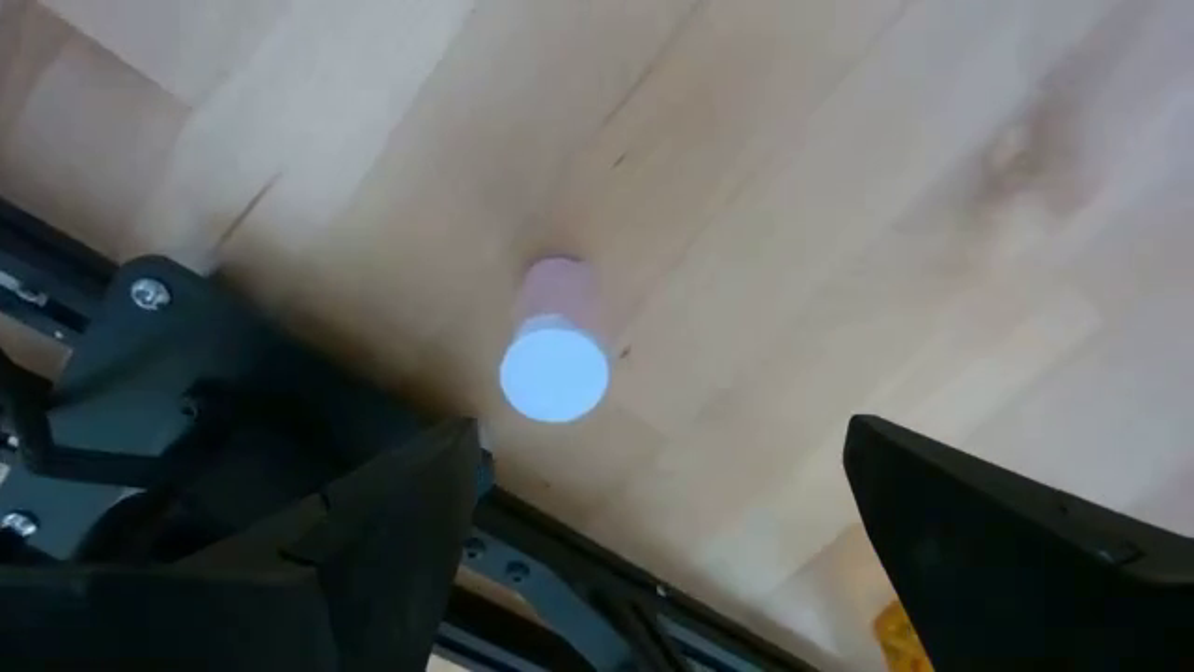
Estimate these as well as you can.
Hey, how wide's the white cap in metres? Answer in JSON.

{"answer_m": 0.026}

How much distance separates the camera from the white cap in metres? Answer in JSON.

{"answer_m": 0.147}

